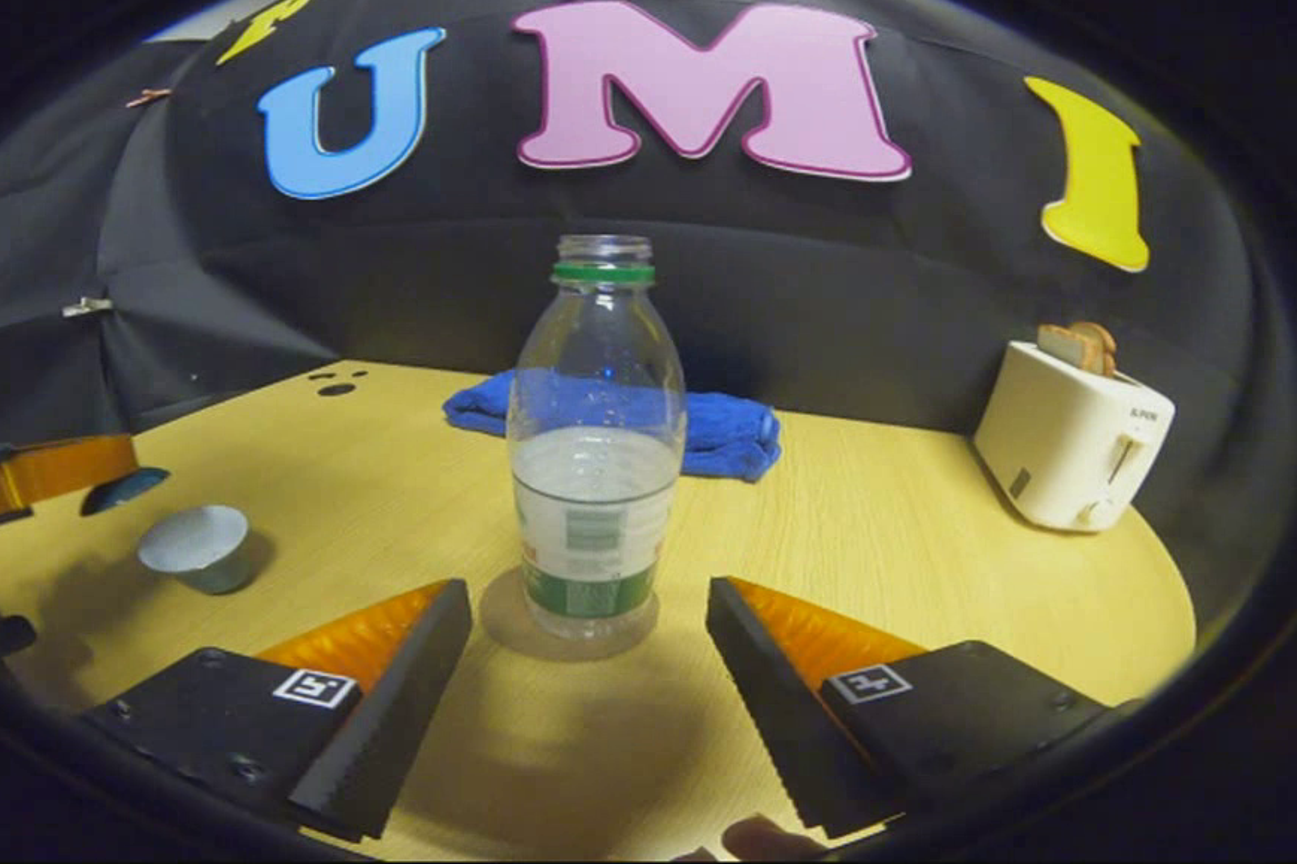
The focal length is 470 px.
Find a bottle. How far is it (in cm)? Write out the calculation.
Pixel: (596, 449)
Edge pixels: (506, 443), (685, 443)
Size in the image = 685 - 506 = 179 px
True size ≈ 6.9 cm
Distance = focal length · true size / size in the image = 470 · 6.9 / 179 = 18.1 cm
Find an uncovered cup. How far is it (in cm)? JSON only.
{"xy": [199, 546], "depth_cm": 25.0}
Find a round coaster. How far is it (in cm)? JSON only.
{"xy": [581, 648], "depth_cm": 22.5}
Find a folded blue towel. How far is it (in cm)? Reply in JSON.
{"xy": [726, 429], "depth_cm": 43.7}
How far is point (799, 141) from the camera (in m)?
0.358
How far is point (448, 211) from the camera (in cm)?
50.8
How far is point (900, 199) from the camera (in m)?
0.353
